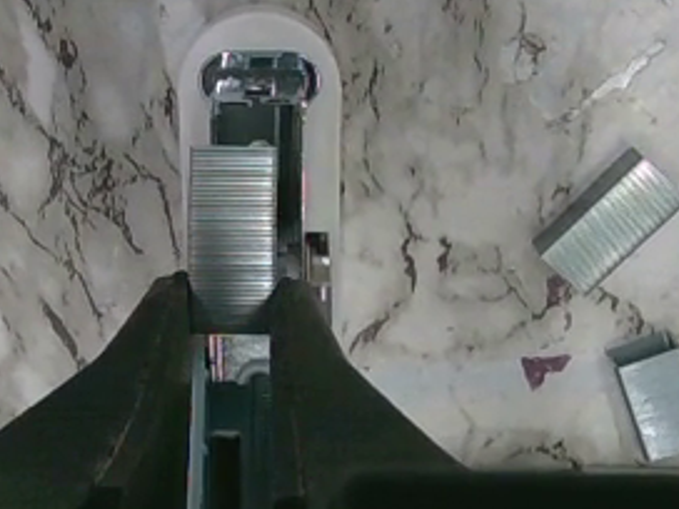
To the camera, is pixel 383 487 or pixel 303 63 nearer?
pixel 383 487

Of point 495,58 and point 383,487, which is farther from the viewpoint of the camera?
point 495,58

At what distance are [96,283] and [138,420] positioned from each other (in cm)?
9.5

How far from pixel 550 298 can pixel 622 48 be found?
0.049 meters

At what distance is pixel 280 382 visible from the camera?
10.3 cm

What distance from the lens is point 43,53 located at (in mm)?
164

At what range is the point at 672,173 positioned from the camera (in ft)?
0.589

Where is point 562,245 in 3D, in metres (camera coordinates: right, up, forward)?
(0.040, 0.002, 0.180)

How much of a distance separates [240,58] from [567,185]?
0.213 feet

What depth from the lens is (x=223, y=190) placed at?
0.458 feet

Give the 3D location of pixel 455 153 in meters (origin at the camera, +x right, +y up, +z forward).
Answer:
(0.021, 0.018, 0.176)

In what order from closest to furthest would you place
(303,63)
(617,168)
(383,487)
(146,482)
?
(383,487)
(146,482)
(303,63)
(617,168)

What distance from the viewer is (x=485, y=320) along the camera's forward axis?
191 millimetres

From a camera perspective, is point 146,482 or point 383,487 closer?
point 383,487

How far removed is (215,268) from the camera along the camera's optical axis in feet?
0.458

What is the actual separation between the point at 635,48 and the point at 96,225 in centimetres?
10.1

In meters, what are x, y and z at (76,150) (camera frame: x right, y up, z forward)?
(-0.047, 0.019, 0.172)

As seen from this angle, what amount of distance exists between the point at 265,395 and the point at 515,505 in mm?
111

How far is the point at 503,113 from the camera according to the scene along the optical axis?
0.173 meters

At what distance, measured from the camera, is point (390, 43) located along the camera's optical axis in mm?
167

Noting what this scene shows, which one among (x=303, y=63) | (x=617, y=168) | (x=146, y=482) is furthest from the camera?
(x=617, y=168)

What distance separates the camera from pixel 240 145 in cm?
14.9

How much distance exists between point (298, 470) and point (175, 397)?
35mm
